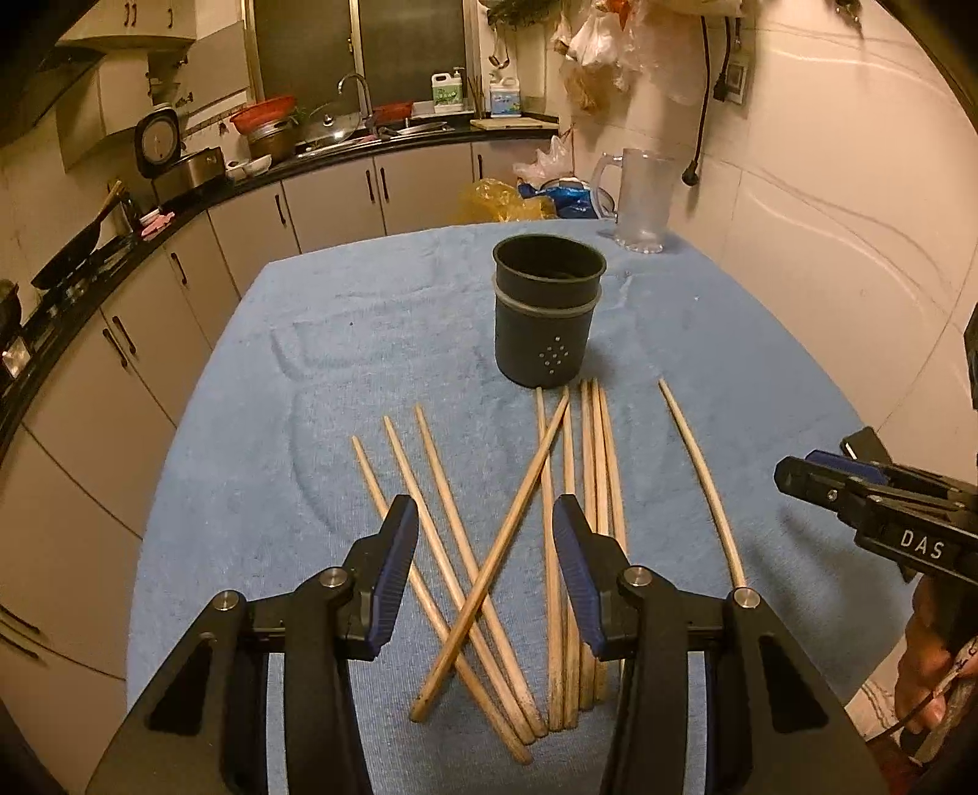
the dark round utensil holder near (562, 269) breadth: 69 millimeters.
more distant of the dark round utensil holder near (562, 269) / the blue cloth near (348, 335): The blue cloth.
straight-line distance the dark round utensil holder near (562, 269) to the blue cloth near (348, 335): 216 millimeters.
